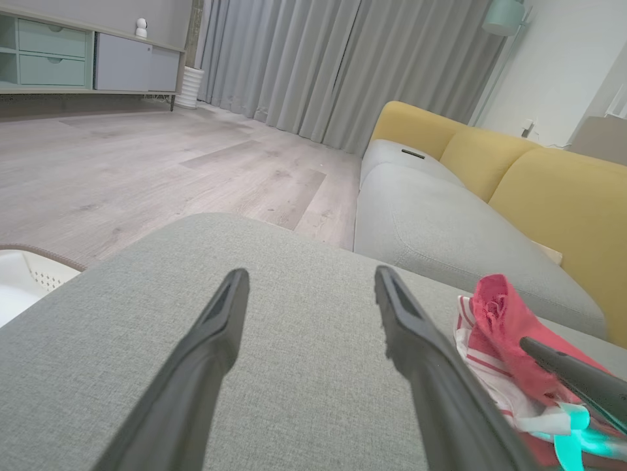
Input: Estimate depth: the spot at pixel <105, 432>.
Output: About 0.18 metres.
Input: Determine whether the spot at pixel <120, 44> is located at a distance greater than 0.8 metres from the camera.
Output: Yes.
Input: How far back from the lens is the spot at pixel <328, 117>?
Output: About 3.67 metres.
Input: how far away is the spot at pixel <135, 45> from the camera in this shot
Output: About 2.08 metres.
